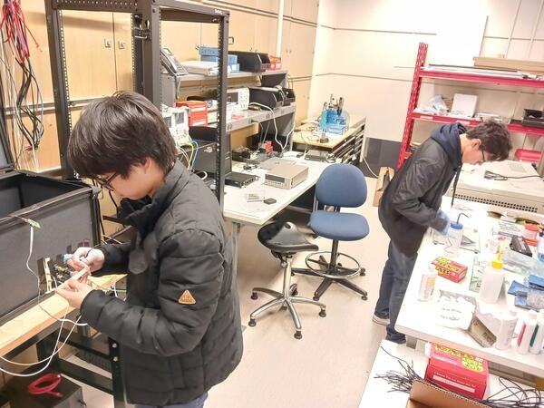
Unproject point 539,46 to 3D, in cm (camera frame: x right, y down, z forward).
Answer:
(316, -186, 482)

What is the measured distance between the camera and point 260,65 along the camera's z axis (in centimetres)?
303

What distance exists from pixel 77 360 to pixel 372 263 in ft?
7.54

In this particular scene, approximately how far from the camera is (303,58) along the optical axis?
476 centimetres

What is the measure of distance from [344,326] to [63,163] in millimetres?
1882

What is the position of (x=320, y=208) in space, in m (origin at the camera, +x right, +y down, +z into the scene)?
(0.47, 0.05, 3.96)

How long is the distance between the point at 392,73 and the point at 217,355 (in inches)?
210

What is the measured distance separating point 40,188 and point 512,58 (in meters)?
5.32

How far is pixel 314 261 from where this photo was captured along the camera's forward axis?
3.32 metres

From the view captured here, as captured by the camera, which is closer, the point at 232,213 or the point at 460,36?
the point at 232,213

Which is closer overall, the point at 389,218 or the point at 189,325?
the point at 189,325

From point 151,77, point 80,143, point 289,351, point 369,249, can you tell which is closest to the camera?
point 80,143

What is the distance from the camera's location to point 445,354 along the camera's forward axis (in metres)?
1.29

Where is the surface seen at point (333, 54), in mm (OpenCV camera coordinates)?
(880, -2146, 5867)

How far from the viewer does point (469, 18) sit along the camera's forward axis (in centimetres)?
496

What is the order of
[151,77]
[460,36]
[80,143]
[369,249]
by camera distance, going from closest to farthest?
[80,143]
[151,77]
[369,249]
[460,36]

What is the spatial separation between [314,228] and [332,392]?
1.08 m

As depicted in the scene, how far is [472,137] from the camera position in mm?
2014

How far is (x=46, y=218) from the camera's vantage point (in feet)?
4.42

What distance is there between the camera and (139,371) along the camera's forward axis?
3.42ft

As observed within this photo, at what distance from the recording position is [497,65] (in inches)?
179

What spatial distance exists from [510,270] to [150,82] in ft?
5.89

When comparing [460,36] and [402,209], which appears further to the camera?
[460,36]
